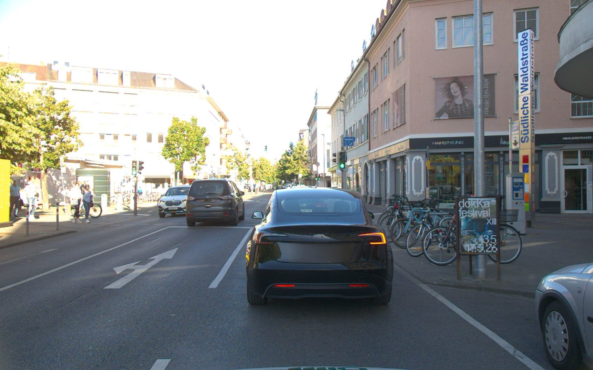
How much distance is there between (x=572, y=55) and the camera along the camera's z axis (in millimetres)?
9284

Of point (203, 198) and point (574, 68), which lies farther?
point (203, 198)

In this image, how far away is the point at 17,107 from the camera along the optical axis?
21153mm

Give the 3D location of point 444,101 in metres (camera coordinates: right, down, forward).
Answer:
(7.52, -4.04, 26.26)

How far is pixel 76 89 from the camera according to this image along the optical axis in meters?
76.0

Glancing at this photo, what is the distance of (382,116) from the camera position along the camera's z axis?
114 ft

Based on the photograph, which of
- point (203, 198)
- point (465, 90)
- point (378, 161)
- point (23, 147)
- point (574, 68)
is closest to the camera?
point (574, 68)

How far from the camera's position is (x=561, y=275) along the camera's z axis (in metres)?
4.29

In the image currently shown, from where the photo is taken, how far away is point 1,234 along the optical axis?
1643cm

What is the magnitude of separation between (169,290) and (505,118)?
22.4 meters

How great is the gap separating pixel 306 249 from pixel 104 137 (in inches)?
3111

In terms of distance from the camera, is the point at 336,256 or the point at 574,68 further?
the point at 574,68

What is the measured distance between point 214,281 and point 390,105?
25.4 meters

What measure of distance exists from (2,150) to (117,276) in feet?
49.7

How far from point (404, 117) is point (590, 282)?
24979 millimetres

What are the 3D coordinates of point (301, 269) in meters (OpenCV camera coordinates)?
(0.00, 0.92, 5.49)

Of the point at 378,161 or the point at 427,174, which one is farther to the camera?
the point at 378,161

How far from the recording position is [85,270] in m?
9.21

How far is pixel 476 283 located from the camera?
24.9 ft

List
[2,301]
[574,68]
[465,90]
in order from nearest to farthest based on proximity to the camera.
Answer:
1. [2,301]
2. [574,68]
3. [465,90]

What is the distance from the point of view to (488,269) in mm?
7890

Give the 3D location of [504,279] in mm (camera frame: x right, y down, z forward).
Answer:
(3181, 1460, 7813)

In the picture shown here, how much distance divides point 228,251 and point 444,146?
58.1 feet
